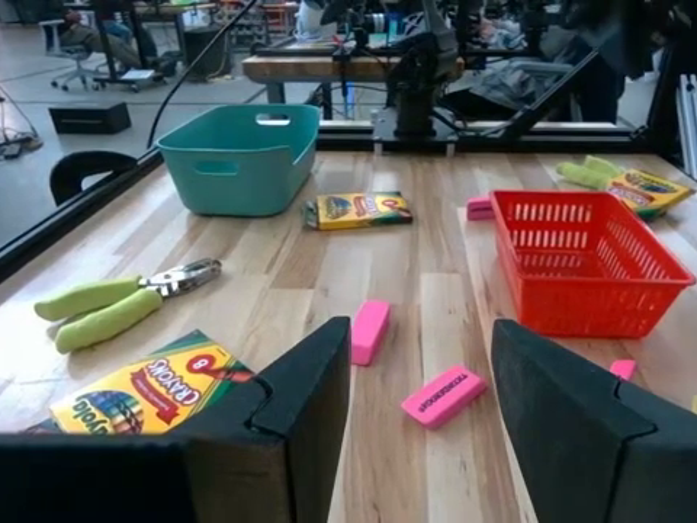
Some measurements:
Who is nearer to the camera, pixel x=116, y=204 or pixel x=76, y=361?
Answer:
pixel x=76, y=361
What's the distance to pixel x=517, y=469 from the camera position, in inches?
Answer:
10.0 inches
What is the distance between the camera and pixel x=578, y=503, in inches?
Answer:
2.6 inches
Calculate the distance from pixel x=116, y=204 to pixel x=578, y=503. In inches, please.
Answer:
25.9 inches
I'd like the distance from the camera to pixel x=549, y=359. In inches, please.
Answer:
3.1 inches
Camera distance of pixel x=555, y=374, in inches?
Answer:
2.9 inches
Estimate how far pixel x=517, y=469 lies from pixel x=76, y=361 in the physical scene. In inches, please.
Answer:
12.4 inches
How far from the camera would you say pixel x=159, y=74 is, in inches?
Answer:
163.7 inches
